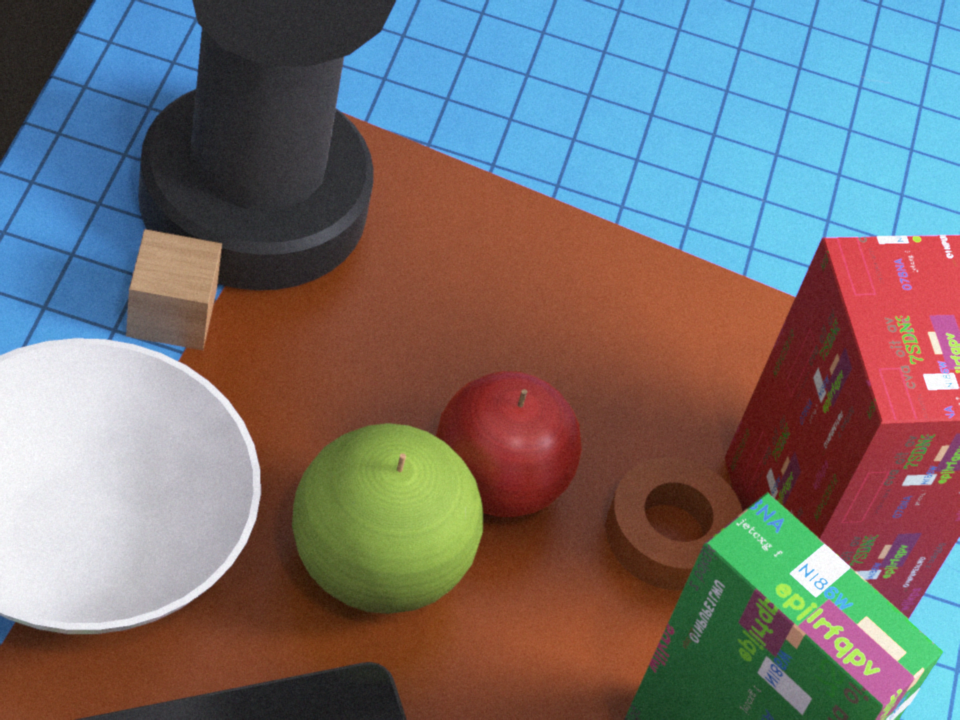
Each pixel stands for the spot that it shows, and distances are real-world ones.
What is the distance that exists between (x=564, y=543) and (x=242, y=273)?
199mm

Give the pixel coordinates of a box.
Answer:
[865,410]

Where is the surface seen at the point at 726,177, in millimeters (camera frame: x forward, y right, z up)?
(1175, 128, 95)

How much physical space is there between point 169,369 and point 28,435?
6.9 cm

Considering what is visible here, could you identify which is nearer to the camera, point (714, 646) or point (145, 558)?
point (714, 646)

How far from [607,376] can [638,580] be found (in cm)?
11.4

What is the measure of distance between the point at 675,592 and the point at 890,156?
31.4 cm

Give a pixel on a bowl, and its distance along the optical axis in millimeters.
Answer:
[115,485], 995 millimeters

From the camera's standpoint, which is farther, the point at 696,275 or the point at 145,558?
the point at 696,275

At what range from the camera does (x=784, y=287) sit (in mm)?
1135

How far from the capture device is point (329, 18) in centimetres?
94.6

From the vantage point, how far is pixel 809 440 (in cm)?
95.6

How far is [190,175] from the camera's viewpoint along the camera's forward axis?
3.506 ft

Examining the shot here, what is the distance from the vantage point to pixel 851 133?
1.209m

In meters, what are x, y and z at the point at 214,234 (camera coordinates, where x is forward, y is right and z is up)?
(1.050, -0.124, 0.058)

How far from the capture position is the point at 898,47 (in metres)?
1.256

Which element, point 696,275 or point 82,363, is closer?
point 82,363

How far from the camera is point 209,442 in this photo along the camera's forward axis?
38.87 inches

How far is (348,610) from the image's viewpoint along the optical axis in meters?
0.981
